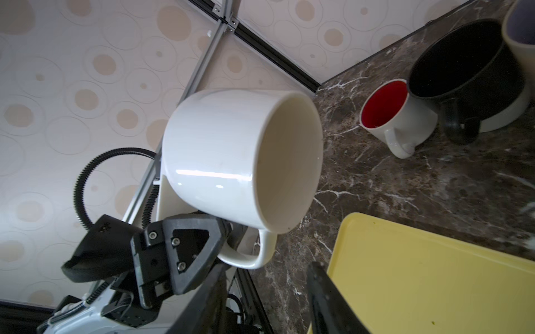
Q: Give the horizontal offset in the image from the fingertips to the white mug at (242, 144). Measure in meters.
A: 0.011 m left or so.
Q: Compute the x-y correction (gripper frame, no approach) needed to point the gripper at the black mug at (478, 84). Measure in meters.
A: It's 0.216 m right and 0.071 m up in the gripper's frame.
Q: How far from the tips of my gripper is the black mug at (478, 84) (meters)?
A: Around 0.267 m to the black mug at (478, 84).
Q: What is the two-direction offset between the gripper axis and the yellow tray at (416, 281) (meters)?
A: It's 0.195 m right and 0.146 m down.
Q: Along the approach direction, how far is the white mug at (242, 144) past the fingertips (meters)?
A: 0.026 m along the approach axis.
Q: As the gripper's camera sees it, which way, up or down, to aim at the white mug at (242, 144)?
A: It's up.
